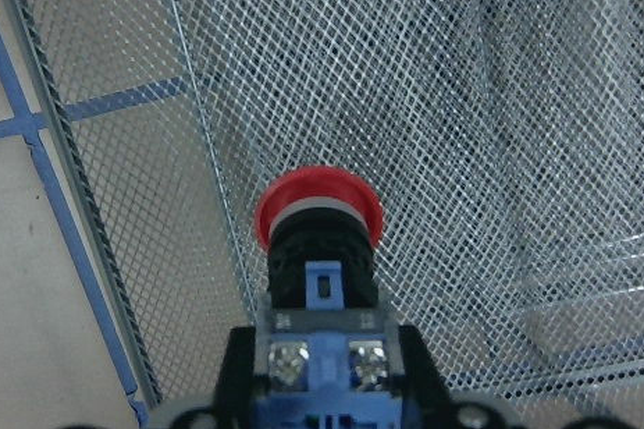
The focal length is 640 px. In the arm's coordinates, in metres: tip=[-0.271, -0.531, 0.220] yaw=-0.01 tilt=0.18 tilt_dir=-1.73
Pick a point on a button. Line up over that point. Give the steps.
Button: pixel (316, 217)
Where the gripper would land: (305, 133)
Error right in the picture ≈ 0.000 m
Error up in the picture ≈ 0.027 m (as if seen from straight overhead; perspective puts the point's pixel below the landing spot)
Picture right, in the arm's axes = (cos(yaw), sin(yaw)) = (cos(-0.01), sin(-0.01)) = (1.000, -0.010)
Picture up, in the arm's axes = (-sin(yaw), cos(yaw)) = (0.010, 1.000)
Move = error right × picture right + error up × picture up = 0.000 × (1.000, -0.010) + 0.027 × (0.010, 1.000) = (0.000, 0.027) m
New position = tip + move = (-0.271, -0.531) + (0.000, 0.027) = (-0.271, -0.504) m
Length of the move = √(0.000² + 0.027²) = 0.027 m
Lined up before the move (within 0.02 m)? 0.027 ≥ 0.02, so no
